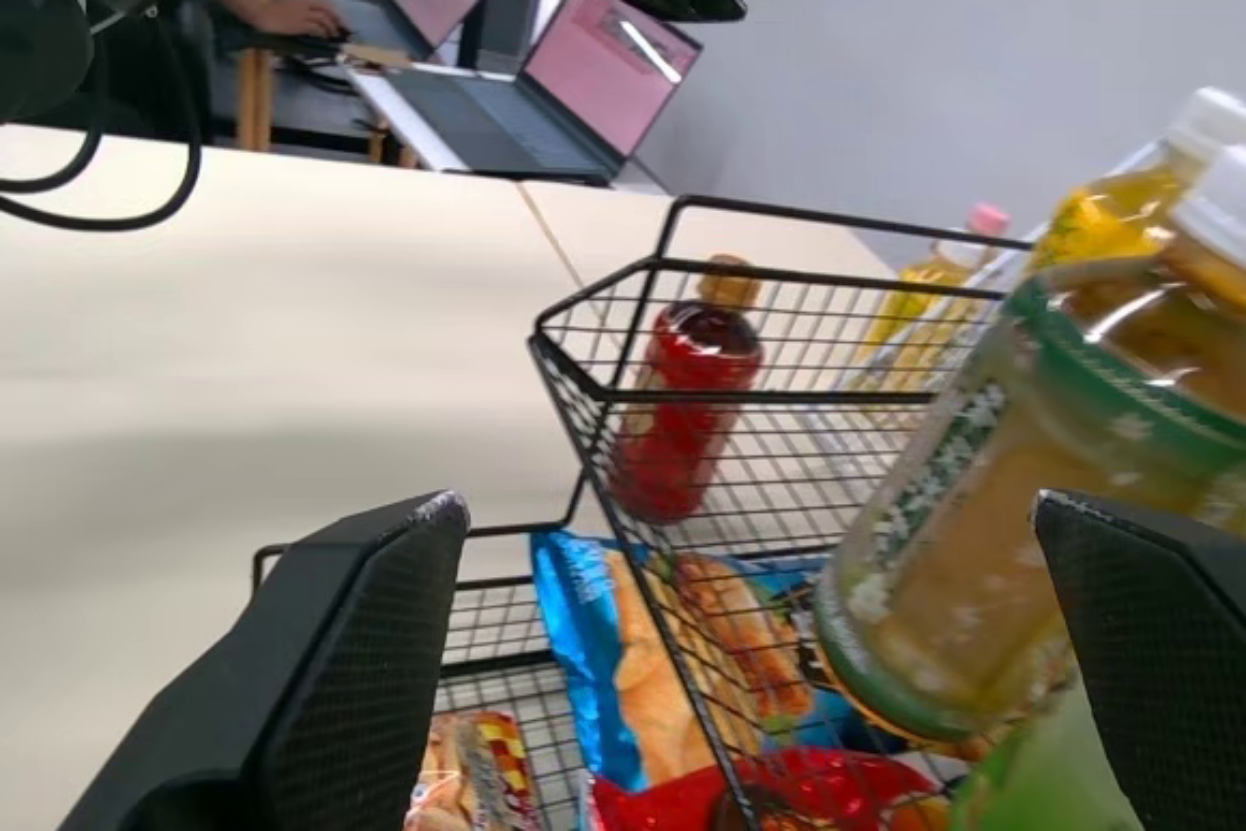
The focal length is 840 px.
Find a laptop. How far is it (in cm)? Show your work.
Position in the image: (609, 65)
Endpoints: (453, 149), (695, 42)
Size in the image = sqrt((695 - 453)^2 + (149 - 42)^2) = 265 px
Real size ≈ 36.0 cm
Distance = focal length * real size / size in the image = 840 * 36.0 / 265 = 114.1 cm
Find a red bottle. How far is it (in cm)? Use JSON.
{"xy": [703, 340], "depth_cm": 41.0}
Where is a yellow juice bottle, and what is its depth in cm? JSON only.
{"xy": [1109, 220], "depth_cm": 24.1}
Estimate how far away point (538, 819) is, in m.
0.295
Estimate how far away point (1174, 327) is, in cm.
15.5
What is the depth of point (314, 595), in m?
0.070
